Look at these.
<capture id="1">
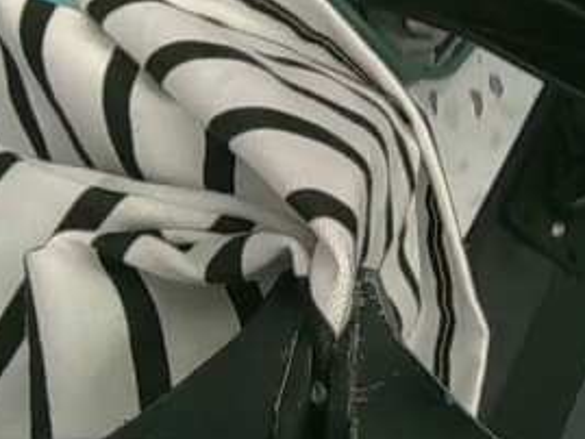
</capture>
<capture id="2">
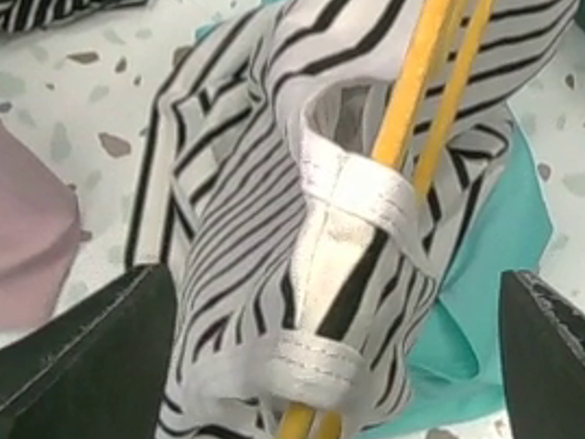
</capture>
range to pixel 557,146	0.508 meters
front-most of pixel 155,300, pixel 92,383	Pixel 92,383
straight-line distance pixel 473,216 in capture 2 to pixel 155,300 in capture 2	0.346 meters
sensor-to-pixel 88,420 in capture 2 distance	0.106 meters
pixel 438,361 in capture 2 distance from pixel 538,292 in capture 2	0.329 meters
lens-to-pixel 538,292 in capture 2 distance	0.122 meters
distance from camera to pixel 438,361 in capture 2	0.443 meters
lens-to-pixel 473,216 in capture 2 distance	0.461 meters
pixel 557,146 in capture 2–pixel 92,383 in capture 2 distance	0.447 meters
